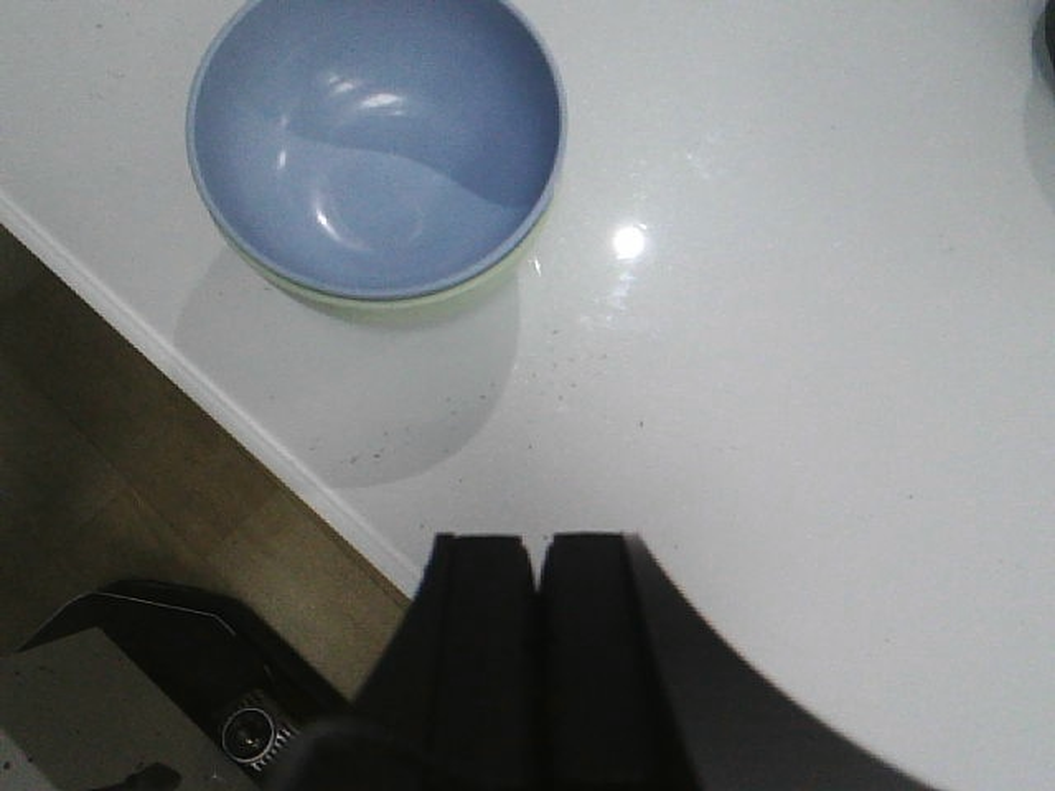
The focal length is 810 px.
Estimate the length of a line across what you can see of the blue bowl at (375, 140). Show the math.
True size ≈ 13.1 cm
Opposite edges: (188, 150), (561, 150)
Size in the image = 561 - 188 = 373 px
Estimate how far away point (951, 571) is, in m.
0.318
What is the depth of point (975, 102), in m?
0.408
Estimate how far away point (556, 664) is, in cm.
8.9
